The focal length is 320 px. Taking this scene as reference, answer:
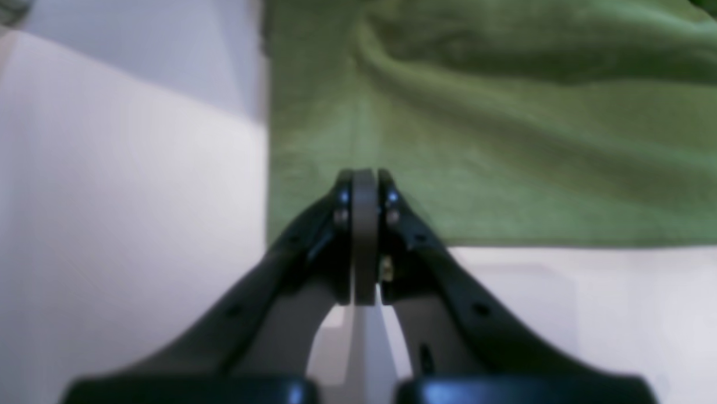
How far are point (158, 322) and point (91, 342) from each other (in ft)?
0.106

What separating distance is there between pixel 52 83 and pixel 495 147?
20.9 cm

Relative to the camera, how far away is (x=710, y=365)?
4.48 inches

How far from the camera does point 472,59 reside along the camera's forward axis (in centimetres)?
13.6

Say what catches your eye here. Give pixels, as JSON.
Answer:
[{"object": "t-shirt", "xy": [507, 168]}]

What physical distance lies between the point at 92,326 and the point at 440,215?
158 millimetres

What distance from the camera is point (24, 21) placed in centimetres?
15.9

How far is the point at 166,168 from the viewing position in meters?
0.141

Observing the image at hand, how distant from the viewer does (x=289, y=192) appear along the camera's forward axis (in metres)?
0.133

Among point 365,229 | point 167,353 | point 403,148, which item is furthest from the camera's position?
point 403,148

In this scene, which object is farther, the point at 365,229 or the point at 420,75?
the point at 420,75

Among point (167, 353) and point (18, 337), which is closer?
point (167, 353)

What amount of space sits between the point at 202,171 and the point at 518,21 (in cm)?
15.0

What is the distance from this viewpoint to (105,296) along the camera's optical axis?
0.449ft

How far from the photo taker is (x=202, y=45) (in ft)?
0.475

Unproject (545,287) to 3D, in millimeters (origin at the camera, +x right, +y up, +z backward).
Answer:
(75, -34, -126)

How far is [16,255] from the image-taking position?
0.144 meters

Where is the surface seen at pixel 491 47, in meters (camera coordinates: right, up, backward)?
(0.057, 0.066, -0.134)
